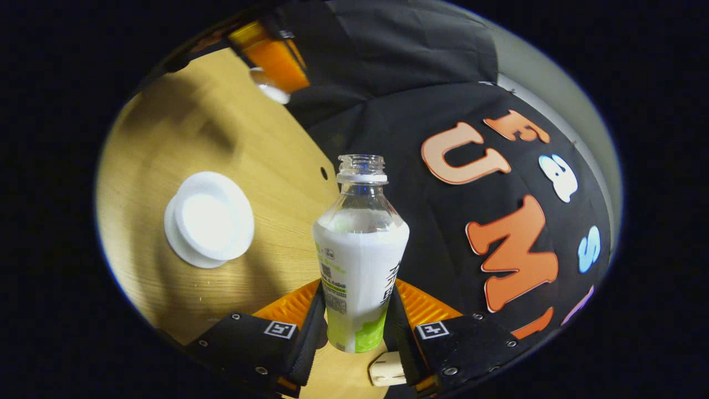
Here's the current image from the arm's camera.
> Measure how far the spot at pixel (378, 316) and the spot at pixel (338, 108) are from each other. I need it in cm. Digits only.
86.9
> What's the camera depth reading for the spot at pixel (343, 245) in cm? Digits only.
8.3
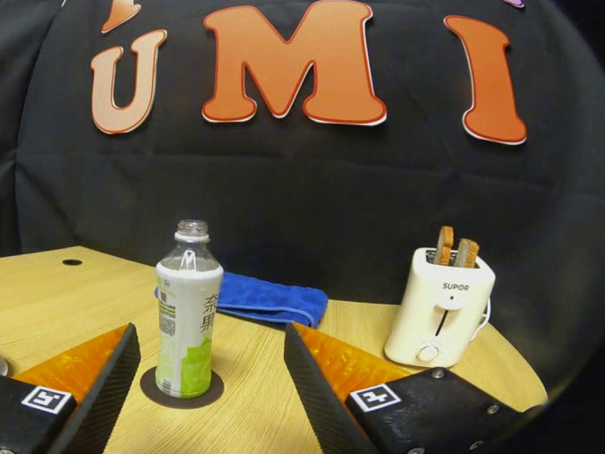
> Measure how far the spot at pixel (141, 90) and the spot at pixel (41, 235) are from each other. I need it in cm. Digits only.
64.4
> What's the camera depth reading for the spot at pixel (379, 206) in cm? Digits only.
47.9
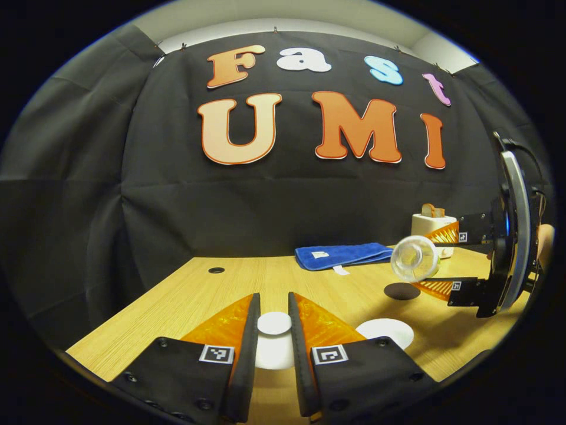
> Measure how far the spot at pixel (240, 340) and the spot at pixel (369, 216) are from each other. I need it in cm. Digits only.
70.9
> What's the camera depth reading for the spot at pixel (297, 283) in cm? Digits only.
48.8
